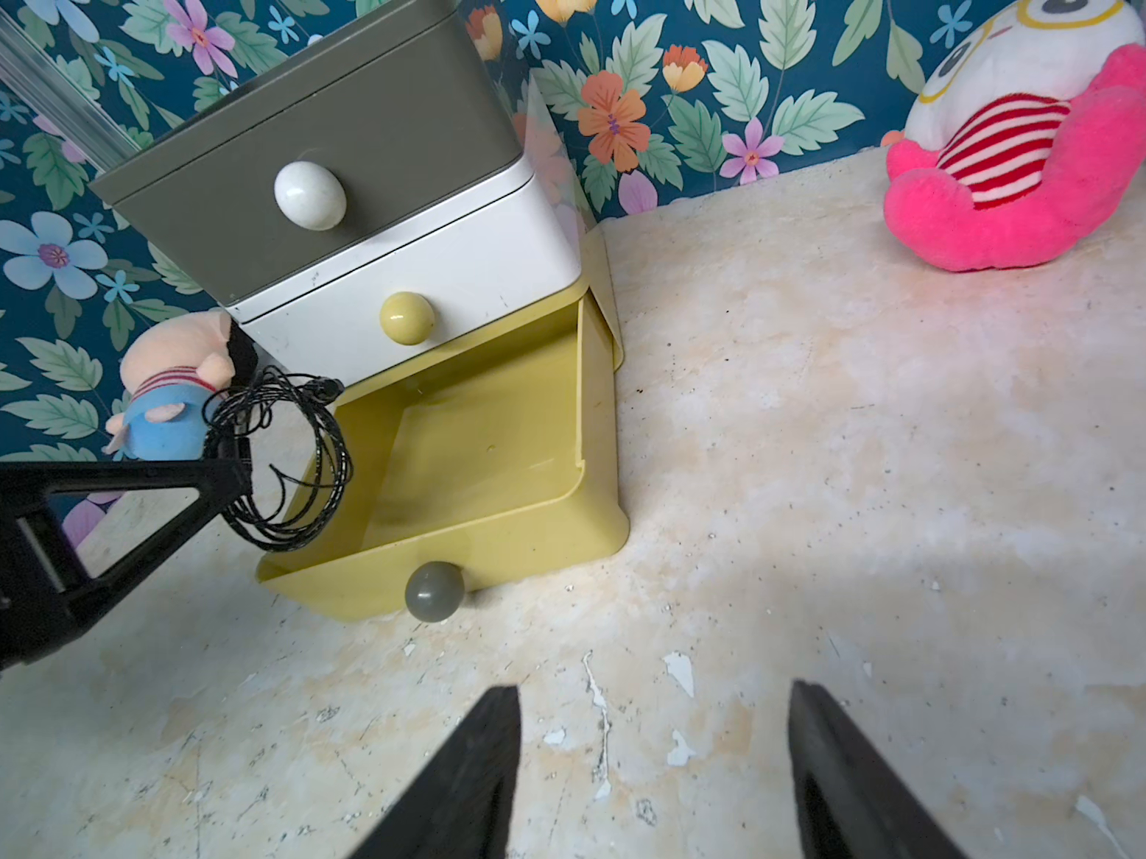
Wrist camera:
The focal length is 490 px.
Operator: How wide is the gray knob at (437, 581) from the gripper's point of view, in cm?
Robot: 3
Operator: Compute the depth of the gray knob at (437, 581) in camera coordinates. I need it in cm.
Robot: 25
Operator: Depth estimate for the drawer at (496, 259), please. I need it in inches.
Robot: 11
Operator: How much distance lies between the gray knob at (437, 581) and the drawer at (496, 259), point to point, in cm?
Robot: 17
